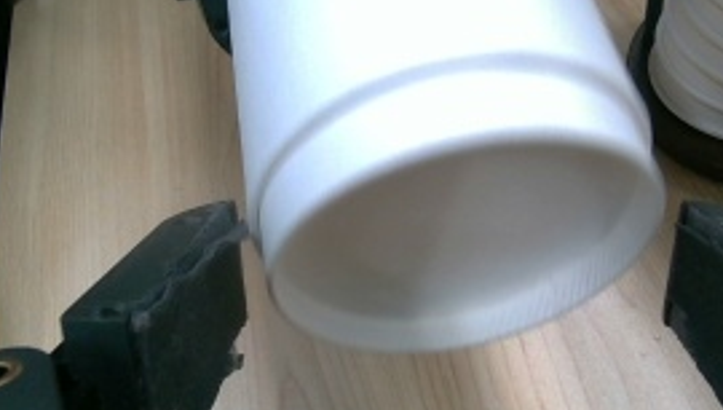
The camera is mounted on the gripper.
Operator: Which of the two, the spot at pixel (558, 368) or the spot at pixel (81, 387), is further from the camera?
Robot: The spot at pixel (558, 368)
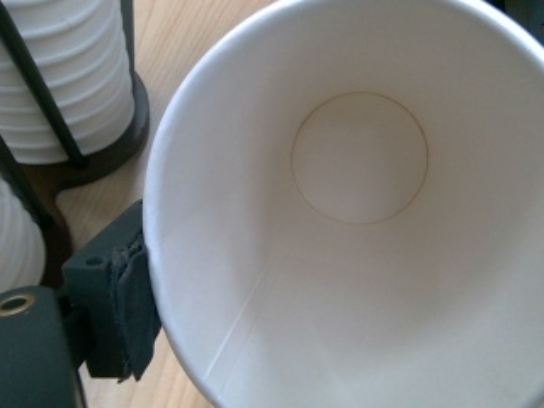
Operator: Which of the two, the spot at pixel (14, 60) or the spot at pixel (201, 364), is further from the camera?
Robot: The spot at pixel (14, 60)
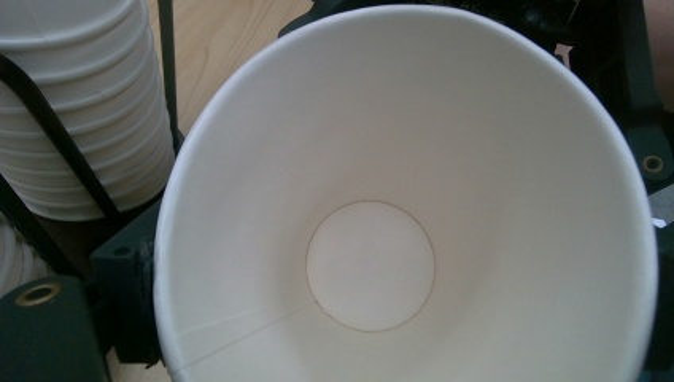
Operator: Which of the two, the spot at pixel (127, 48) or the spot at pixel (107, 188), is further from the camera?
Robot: The spot at pixel (107, 188)
